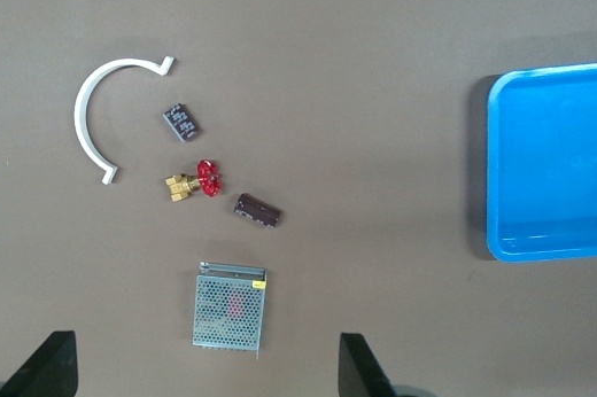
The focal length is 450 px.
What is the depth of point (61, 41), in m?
0.619
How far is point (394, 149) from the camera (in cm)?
63.0
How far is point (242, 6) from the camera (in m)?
0.602
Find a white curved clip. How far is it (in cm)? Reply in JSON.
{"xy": [161, 69], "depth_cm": 59.8}
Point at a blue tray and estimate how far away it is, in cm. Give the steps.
Position in the image: (544, 109)
Edge pixels: (543, 69), (543, 259)
Size in the image = 259 - 69 = 190 px
Actual size ~ 26.0 cm
Depth = focal length * actual size / size in the image = 450 * 26.0 / 190 = 61.6 cm
